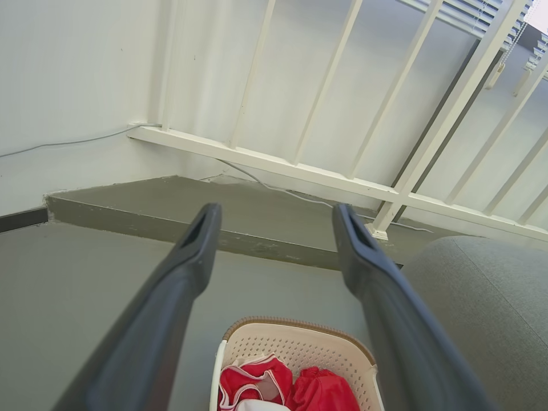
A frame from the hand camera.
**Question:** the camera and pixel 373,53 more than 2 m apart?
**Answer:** No

